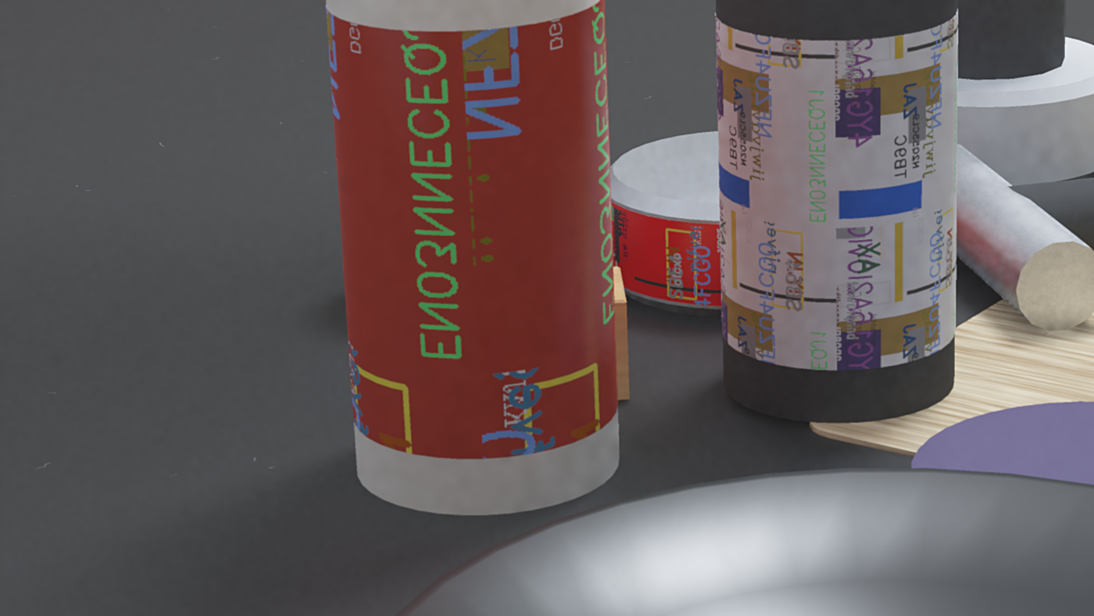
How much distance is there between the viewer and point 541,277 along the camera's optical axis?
0.694 m

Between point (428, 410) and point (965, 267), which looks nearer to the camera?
point (428, 410)

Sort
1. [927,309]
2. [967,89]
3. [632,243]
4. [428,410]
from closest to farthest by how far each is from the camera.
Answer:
1. [428,410]
2. [927,309]
3. [632,243]
4. [967,89]

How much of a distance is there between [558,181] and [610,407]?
6.7 cm

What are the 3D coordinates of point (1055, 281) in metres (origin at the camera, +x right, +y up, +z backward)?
(0.143, 0.008, -0.810)

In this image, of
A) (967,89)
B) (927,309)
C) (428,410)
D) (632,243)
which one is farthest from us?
(967,89)

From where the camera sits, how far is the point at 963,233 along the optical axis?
2.788ft

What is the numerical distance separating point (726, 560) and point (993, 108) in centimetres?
32.7

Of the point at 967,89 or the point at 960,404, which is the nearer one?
the point at 960,404

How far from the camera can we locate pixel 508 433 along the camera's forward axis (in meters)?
0.704

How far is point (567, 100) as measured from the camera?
0.686m

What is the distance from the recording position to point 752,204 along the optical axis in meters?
0.746

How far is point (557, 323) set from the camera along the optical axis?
2.298ft

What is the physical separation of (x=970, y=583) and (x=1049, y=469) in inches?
3.17

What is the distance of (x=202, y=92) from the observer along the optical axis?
1.106m

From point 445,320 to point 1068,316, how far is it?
21.0 cm

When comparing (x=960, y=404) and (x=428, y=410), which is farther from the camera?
(x=960, y=404)

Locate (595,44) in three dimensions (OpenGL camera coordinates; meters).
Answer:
(0.012, 0.063, -0.693)

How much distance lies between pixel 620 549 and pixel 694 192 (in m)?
0.219

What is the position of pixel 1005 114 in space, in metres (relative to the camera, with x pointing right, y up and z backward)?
(0.148, 0.063, -0.929)

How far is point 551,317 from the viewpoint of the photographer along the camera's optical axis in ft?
2.293

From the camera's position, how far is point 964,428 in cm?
73.7

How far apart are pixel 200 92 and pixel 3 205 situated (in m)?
0.148
